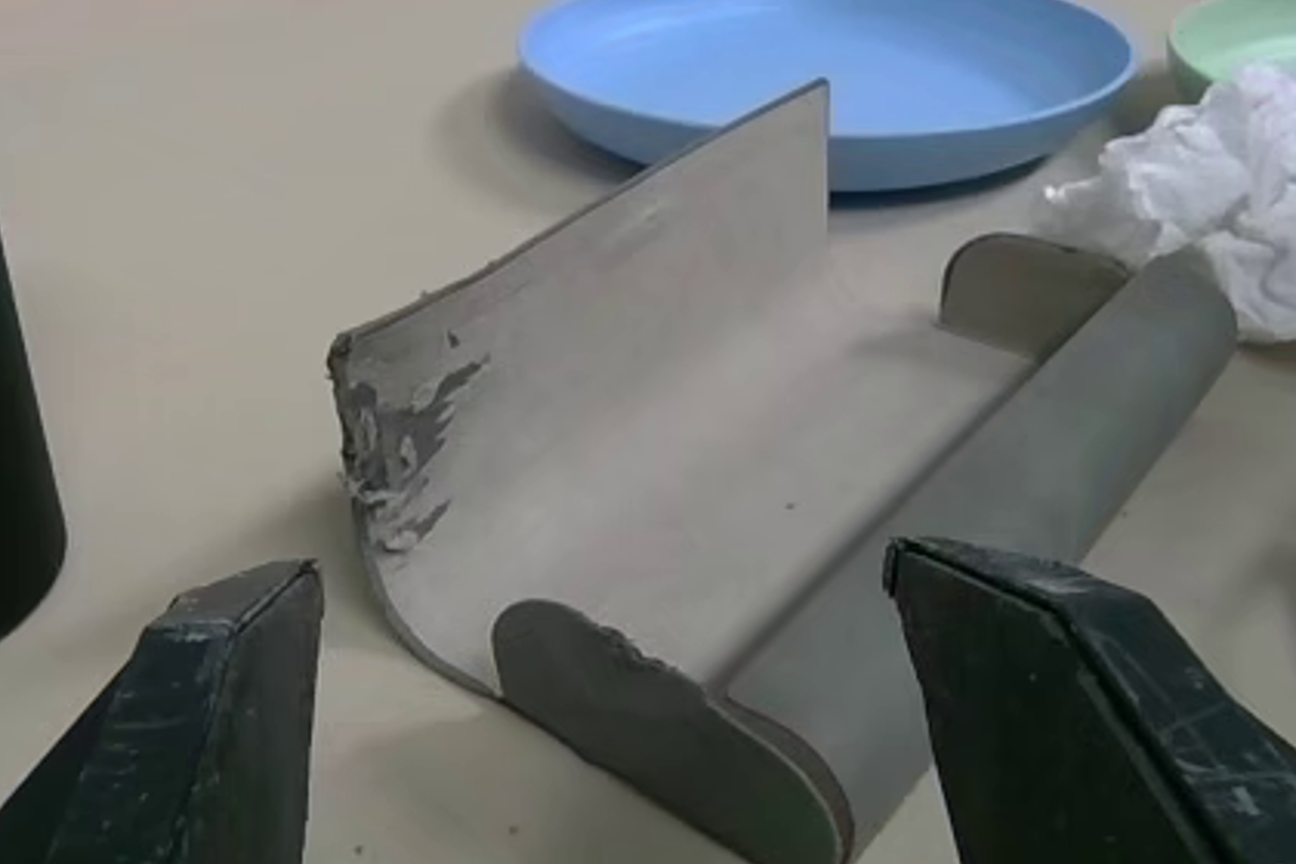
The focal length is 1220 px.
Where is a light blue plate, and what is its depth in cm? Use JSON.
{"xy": [961, 78], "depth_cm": 39.3}
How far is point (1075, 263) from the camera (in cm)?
23.6
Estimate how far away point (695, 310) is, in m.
0.246
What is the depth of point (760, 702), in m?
0.144
